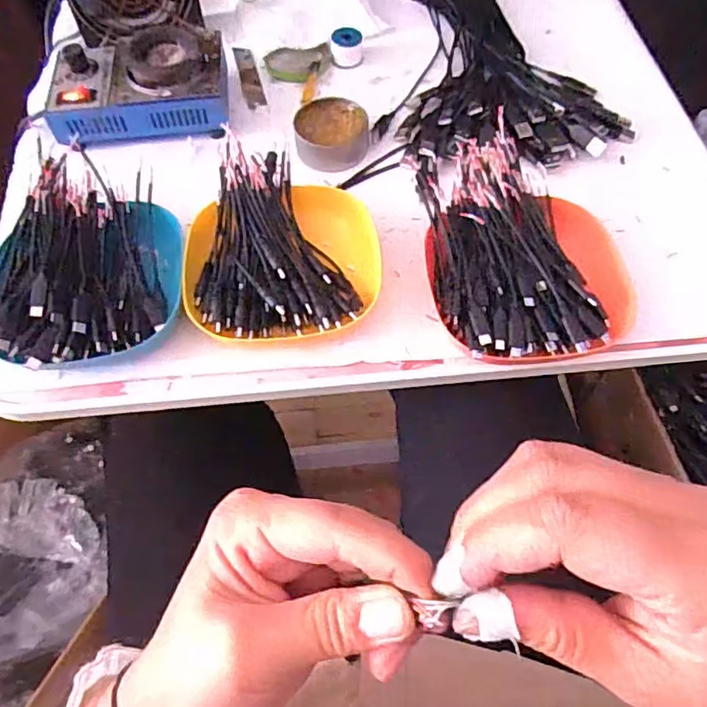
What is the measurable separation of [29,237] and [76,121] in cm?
13.6

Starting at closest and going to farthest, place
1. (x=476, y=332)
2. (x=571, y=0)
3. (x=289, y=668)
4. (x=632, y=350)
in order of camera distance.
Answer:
(x=289, y=668) → (x=476, y=332) → (x=632, y=350) → (x=571, y=0)

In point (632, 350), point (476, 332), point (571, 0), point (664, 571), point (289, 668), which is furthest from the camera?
point (571, 0)

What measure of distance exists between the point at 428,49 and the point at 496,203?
25.0 centimetres

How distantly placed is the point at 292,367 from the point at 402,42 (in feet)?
1.246

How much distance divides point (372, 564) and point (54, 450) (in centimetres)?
68.6

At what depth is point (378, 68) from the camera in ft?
1.881

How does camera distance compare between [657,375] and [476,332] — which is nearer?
[476,332]

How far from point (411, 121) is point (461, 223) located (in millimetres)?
157

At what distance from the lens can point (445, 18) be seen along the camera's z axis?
0.599 metres

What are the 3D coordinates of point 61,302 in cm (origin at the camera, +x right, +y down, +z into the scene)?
(-19.5, -3.4, 39.5)

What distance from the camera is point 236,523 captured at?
20.8 centimetres

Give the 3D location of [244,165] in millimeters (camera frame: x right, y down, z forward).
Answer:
(-82, -141, 444)

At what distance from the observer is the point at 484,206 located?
0.418 meters

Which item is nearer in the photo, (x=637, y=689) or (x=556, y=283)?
(x=637, y=689)

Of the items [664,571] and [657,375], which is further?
[657,375]

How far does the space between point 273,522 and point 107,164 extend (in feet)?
1.194

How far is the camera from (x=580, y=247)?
0.431 meters

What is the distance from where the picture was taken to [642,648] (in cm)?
17.4

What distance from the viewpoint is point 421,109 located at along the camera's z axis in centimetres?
53.0

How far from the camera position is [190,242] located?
430 millimetres

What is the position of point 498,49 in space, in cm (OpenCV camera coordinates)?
(13.6, -28.5, 55.5)

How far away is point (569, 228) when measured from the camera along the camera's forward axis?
1.432ft
